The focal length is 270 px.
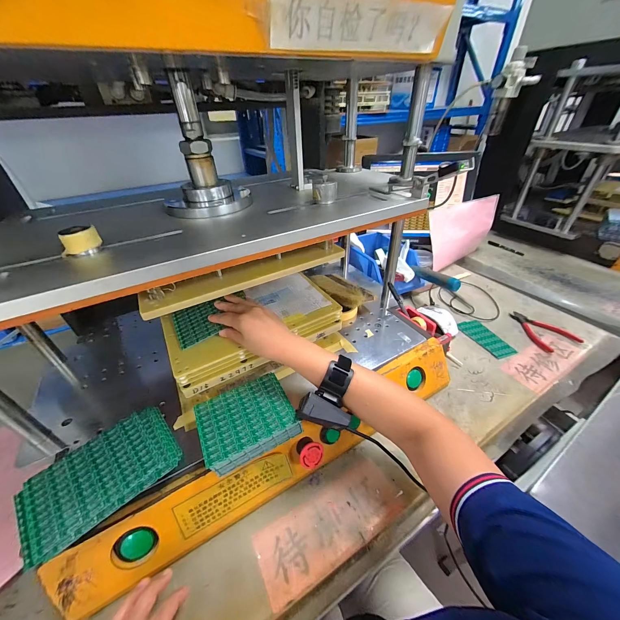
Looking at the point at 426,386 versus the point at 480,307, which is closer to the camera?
the point at 426,386

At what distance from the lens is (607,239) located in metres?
0.854

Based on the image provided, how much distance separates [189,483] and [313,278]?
0.497 m

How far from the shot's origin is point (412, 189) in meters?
0.407

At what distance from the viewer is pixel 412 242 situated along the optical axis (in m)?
0.909

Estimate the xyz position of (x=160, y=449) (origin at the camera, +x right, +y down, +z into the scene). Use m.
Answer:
(-0.191, 0.178, 0.340)

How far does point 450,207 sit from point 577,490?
73.3cm

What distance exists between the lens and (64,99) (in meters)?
0.436

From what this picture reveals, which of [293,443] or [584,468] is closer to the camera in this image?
[293,443]

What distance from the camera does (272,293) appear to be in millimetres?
530

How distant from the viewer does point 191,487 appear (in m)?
0.345

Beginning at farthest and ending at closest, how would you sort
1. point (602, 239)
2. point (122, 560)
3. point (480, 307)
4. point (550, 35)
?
1. point (550, 35)
2. point (602, 239)
3. point (480, 307)
4. point (122, 560)

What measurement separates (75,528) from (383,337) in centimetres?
50.7

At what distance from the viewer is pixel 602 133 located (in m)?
0.969

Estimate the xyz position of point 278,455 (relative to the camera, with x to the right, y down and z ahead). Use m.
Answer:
(-0.045, 0.213, 0.390)

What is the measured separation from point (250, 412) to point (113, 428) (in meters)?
0.181

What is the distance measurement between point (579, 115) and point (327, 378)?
1681 mm

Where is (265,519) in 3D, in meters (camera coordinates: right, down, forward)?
(-0.063, 0.297, 0.378)

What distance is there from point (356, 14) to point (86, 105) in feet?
1.514

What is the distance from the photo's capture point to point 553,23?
1.071 meters

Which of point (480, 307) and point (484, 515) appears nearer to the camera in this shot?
point (484, 515)

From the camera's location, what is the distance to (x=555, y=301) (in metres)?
0.824

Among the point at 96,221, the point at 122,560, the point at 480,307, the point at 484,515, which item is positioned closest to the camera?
the point at 484,515
